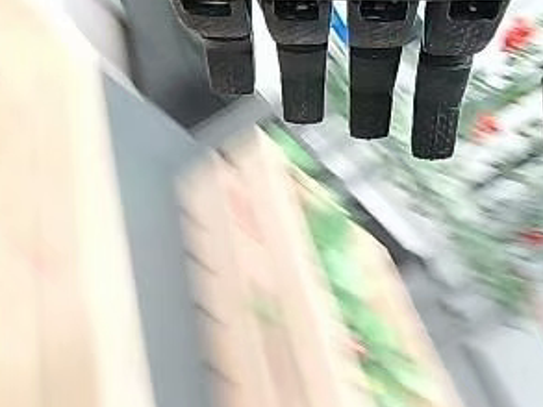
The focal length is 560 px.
**Distance of point (x=108, y=324) from the lens, in centimeters? Digits only.**
26.1

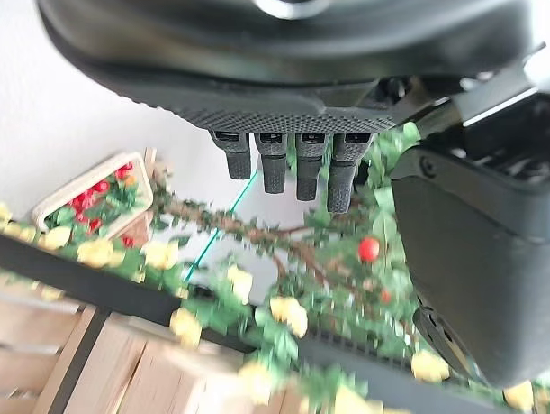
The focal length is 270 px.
**Distance of point (x=343, y=61) from the lens, in centimeters? Digits only.**
4.8

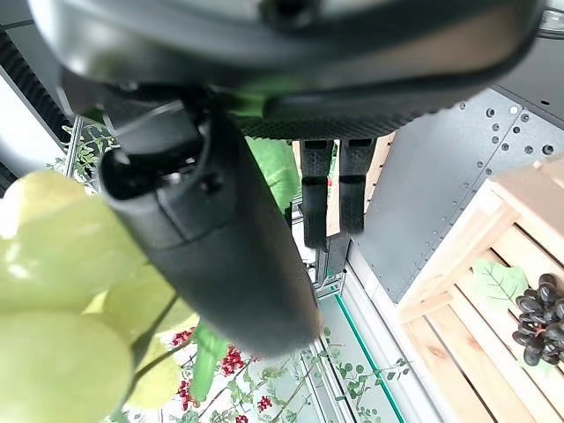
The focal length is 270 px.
**Distance of point (x=463, y=298) from the lens, in centimeters? Digits only.**
50.6

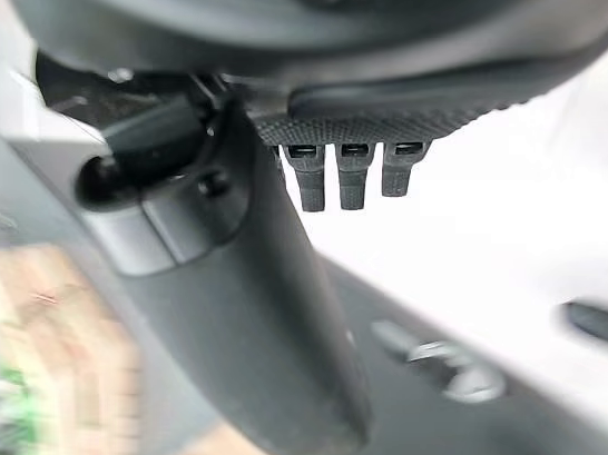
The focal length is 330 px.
**Distance of point (x=287, y=443) from the lens, in centimeters? Digits only.**
8.7

